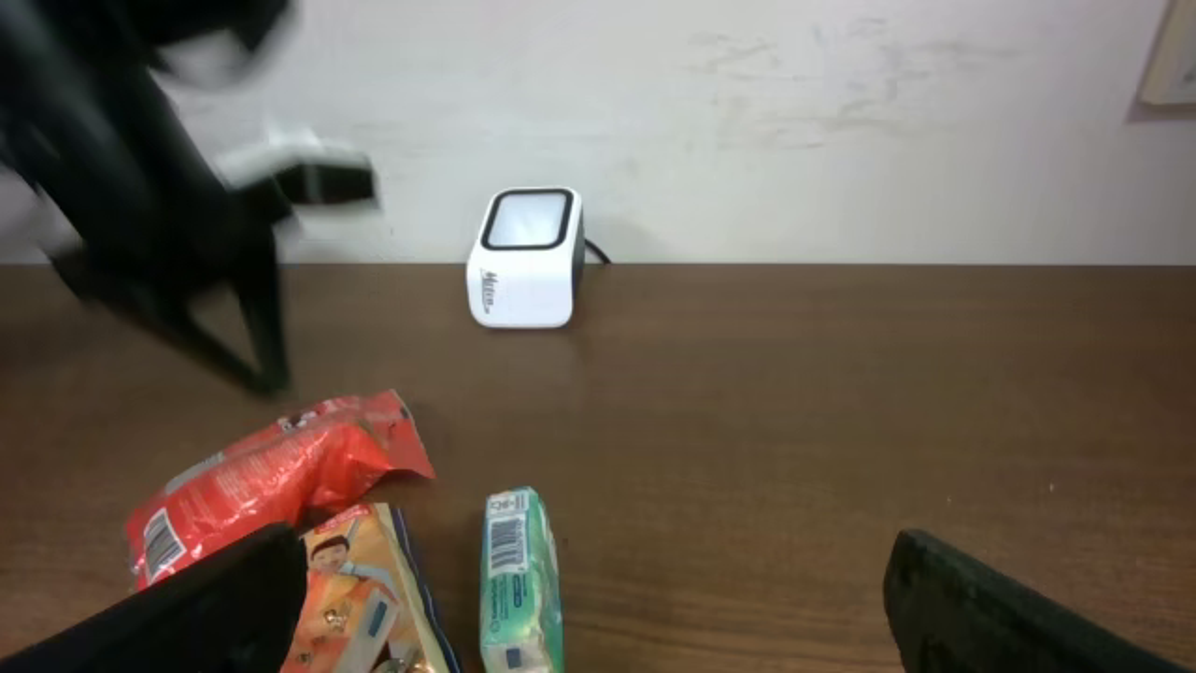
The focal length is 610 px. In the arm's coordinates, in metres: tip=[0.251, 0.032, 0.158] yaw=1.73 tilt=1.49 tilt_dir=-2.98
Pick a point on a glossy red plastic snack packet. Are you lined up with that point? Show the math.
Glossy red plastic snack packet: pixel (305, 466)
Spot straight below the gripper: below the picture
Gap right in the picture ≈ -0.161 m
Gap up in the picture ≈ 0.178 m
Picture right, in the arm's axes = (cos(yaw), sin(yaw)) = (cos(1.73), sin(1.73)) = (-0.159, 0.987)
Picture up, in the arm's axes = (-sin(yaw), cos(yaw)) = (-0.987, -0.159)
Move = gap right × picture right + gap up × picture up = -0.161 × (-0.159, 0.987) + 0.178 × (-0.987, -0.159) = (-0.150, -0.187) m
Goal = tip + move = (0.251, 0.032) + (-0.150, -0.187) = (0.101, -0.155) m
Length of the move = √((-0.150)² + (-0.187)²) = 0.240 m
Lined up (within 0.02 m)? 0.240 ≥ 0.02, so no
